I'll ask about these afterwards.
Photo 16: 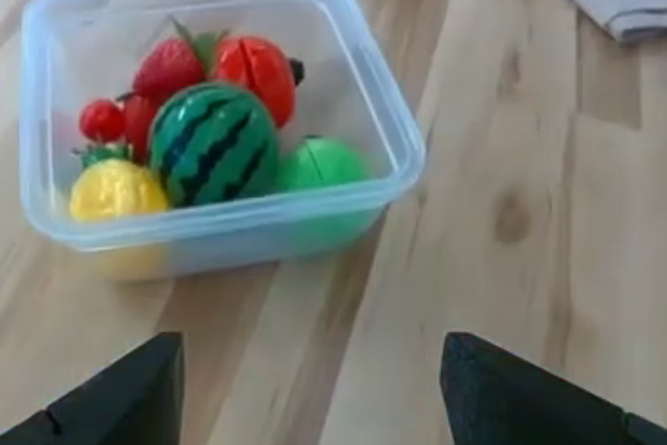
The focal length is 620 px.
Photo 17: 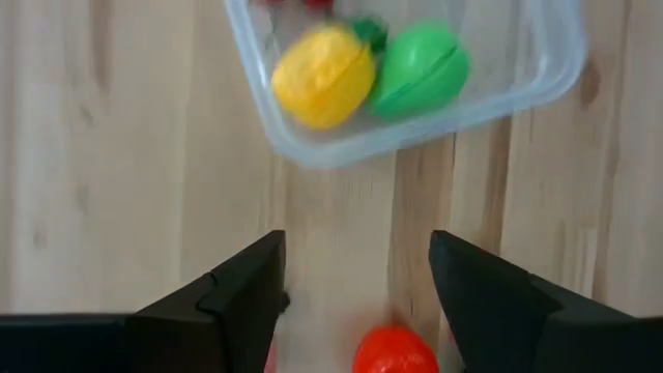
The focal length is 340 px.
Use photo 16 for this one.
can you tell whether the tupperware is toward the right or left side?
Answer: left
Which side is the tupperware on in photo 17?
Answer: right
